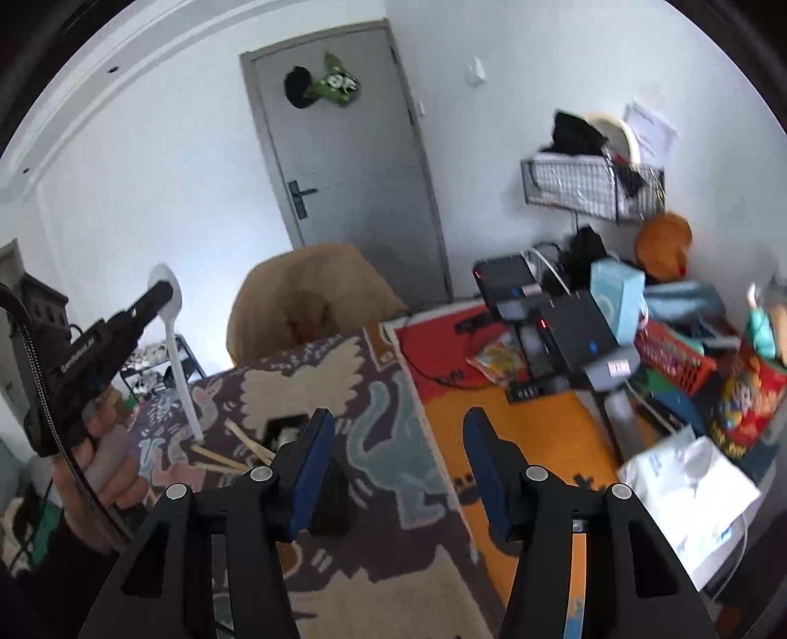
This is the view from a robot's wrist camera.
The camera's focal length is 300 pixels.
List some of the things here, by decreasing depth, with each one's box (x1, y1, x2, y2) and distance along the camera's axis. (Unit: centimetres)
1. brown chair: [226, 244, 407, 365]; 75.8 cm
2. light blue box: [590, 258, 645, 346]; 29.9 cm
3. black wire basket: [521, 154, 665, 225]; 29.8 cm

